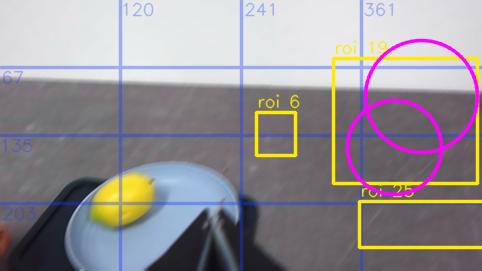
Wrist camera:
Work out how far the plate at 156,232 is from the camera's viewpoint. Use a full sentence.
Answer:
Measured from the camera, the plate at 156,232 is 46.3 cm away.
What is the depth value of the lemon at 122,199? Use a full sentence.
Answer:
The distance between the camera and the lemon at 122,199 comes out to 44.8 cm.
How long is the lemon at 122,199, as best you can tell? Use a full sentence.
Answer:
At full length, the lemon at 122,199 measures close to 7.9 cm.
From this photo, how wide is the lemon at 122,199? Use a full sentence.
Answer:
The real width of the lemon at 122,199 is roughly 5.4 cm.
